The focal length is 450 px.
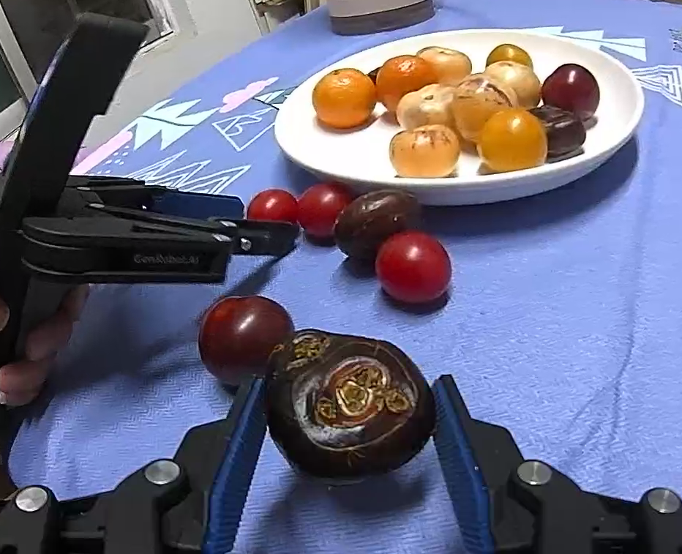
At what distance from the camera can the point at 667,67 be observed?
0.32 metres

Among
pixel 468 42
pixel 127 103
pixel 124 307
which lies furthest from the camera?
pixel 127 103

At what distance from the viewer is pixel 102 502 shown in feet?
0.23

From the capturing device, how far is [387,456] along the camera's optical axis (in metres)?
0.10

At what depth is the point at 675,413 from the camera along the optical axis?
127 millimetres

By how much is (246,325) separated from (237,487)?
94mm

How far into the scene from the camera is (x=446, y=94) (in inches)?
10.36

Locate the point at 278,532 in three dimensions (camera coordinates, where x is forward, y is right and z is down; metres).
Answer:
(0.137, -0.022, 0.088)

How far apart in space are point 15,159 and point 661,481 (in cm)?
25.4

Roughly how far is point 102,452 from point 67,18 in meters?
1.53

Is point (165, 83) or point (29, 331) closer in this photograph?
point (29, 331)

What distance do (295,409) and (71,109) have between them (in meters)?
0.13

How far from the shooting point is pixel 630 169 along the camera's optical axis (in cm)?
22.8

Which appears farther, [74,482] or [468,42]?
[468,42]

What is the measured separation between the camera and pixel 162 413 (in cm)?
18.8

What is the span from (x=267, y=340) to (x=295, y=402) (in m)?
0.07

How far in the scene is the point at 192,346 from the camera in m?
0.21

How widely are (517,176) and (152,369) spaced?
20.0cm

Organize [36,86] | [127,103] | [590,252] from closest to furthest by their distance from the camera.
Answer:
[590,252]
[36,86]
[127,103]

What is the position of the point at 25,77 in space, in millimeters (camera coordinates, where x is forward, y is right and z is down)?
(1017, -957, -604)

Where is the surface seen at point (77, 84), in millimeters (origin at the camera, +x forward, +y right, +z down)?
(134, -97, -70)

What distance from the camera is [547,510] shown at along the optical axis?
6.2cm

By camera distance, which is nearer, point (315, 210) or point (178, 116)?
point (315, 210)
